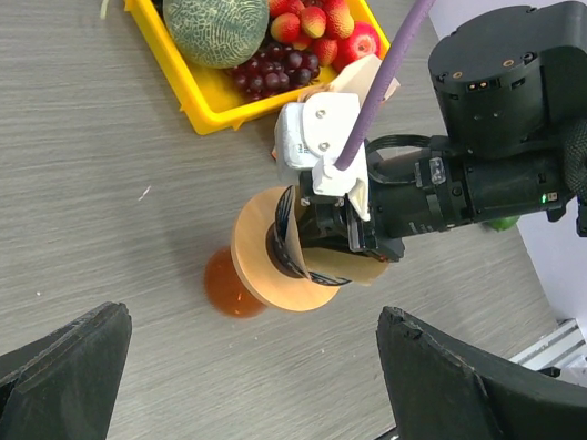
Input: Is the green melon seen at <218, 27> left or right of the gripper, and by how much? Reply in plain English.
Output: The arm's lateral step to align the jaws with the green melon seen at <218, 27> is 4.0 centimeters left.
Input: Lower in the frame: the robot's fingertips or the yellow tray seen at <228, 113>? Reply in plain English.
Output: In the frame, the robot's fingertips appear lower than the yellow tray seen at <228, 113>.
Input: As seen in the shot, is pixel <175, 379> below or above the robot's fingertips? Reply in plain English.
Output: Pixel <175, 379> appears below the robot's fingertips in the shot.
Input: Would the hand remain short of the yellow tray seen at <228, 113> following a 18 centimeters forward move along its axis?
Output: yes
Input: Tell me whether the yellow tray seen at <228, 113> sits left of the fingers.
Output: yes
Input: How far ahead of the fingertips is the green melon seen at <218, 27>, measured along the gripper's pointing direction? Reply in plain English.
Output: The along-axis distance from the fingertips to the green melon seen at <218, 27> works out to 40.4 centimeters.
